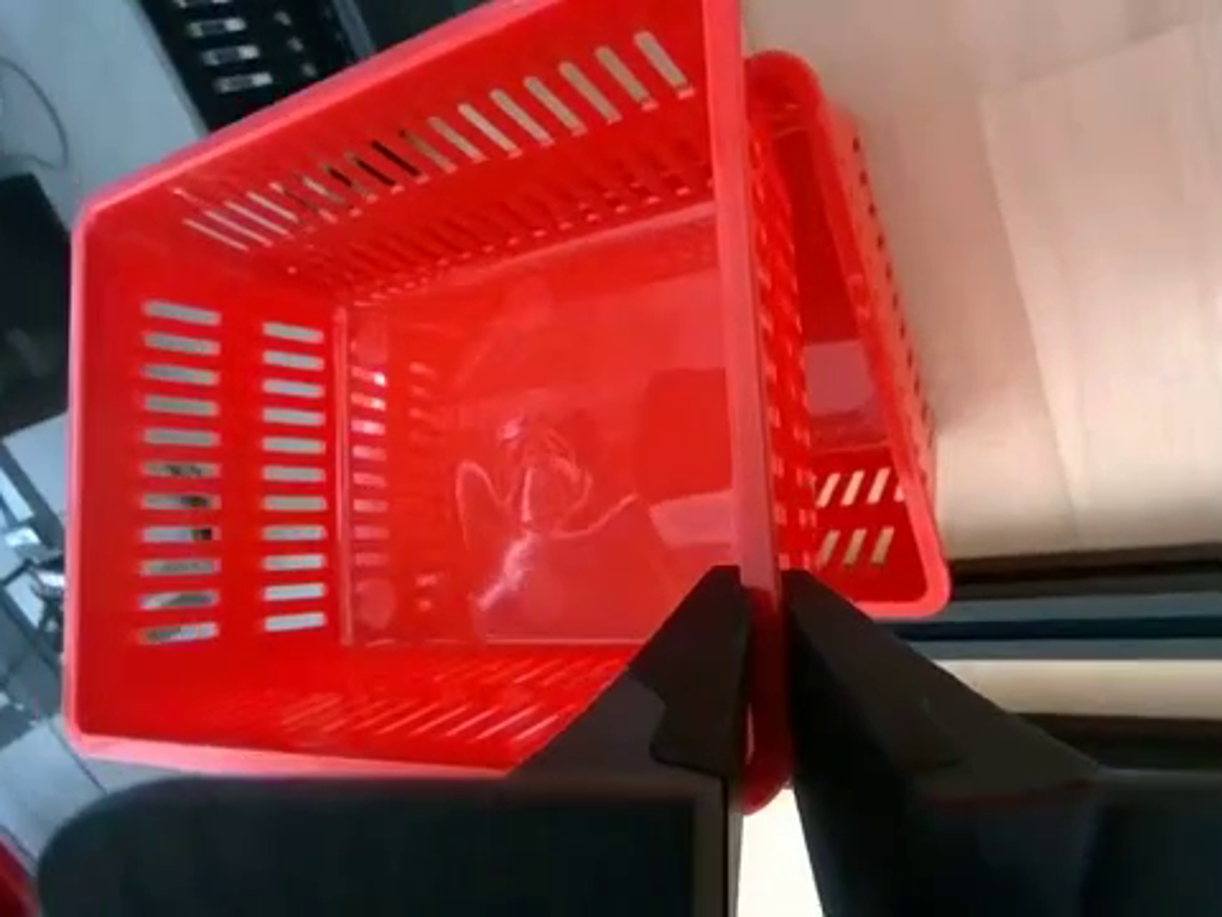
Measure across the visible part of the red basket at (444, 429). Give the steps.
True span ~ 17.0 cm
Edges: (75, 389), (904, 403)
Apparent span = sqrt((904 - 75)**2 + (403 - 389)**2) = 829 px
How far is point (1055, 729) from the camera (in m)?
0.212
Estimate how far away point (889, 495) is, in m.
0.176
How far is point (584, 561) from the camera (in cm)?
19.3
